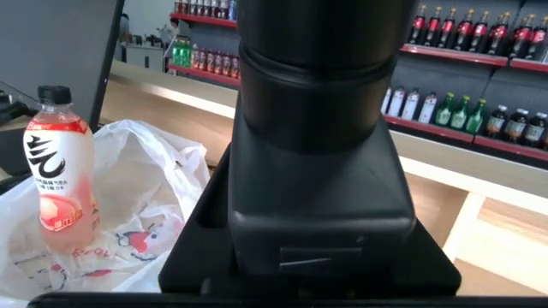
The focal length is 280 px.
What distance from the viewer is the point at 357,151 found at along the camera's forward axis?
7.0 centimetres

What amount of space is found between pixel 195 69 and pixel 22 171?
167.4 cm

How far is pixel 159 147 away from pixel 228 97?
180 mm

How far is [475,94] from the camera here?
152.5cm

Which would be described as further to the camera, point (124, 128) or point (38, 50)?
point (38, 50)

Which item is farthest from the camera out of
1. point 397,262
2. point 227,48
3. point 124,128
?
point 227,48

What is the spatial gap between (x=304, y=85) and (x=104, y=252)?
39.5 cm

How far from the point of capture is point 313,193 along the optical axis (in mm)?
62

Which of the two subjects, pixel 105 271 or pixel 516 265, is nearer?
pixel 105 271

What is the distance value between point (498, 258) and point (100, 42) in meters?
0.673

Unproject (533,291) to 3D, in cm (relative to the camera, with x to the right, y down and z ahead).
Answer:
(37.7, 19.6, 40.9)

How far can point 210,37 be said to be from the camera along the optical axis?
2100 mm

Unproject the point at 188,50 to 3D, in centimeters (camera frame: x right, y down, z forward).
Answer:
(-61.9, -77.1, 205.6)

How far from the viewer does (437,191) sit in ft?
1.366

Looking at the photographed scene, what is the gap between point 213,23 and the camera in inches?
73.10

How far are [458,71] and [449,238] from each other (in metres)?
1.532

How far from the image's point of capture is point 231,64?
192.5cm

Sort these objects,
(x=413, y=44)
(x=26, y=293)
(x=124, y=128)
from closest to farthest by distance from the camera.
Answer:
1. (x=26, y=293)
2. (x=124, y=128)
3. (x=413, y=44)

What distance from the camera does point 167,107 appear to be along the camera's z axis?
0.644m

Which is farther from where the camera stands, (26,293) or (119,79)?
(119,79)

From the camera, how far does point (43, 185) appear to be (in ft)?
1.022

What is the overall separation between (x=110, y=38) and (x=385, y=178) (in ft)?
1.529

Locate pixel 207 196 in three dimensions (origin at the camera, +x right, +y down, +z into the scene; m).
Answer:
(-0.020, 0.013, 0.087)
